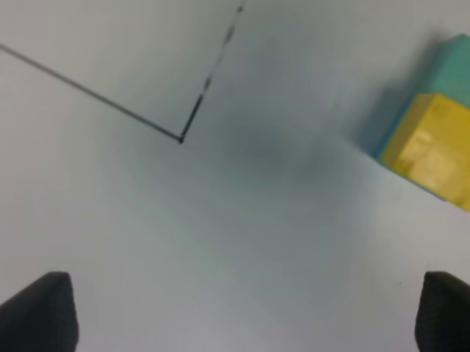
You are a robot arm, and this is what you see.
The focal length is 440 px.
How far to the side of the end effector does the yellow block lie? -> 8.6 cm right.
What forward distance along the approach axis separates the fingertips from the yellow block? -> 9.9 cm.
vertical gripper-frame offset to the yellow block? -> 0.5 cm up.
